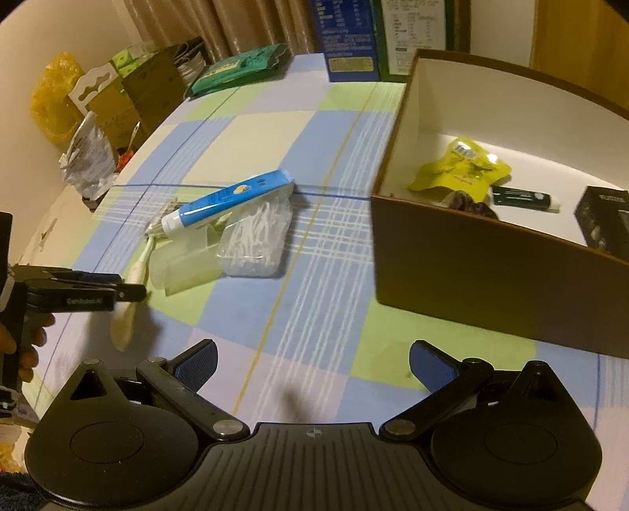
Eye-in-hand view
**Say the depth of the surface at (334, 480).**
In this image, the depth of the surface at (334, 480) is roughly 42 mm.

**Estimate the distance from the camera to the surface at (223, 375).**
Seen from the camera, the surface at (223, 375) lies at a depth of 221 mm.

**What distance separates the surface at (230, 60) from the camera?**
The estimated depth of the surface at (230, 60) from the camera is 503 mm.

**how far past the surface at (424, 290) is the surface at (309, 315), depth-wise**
Seen from the camera, the surface at (309, 315) lies further off than the surface at (424, 290) by about 53 mm.

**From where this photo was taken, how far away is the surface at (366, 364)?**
From the lens, the surface at (366, 364) is about 205 mm away.

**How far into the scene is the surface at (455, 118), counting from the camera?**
From where the picture was taken, the surface at (455, 118) is about 284 mm away.

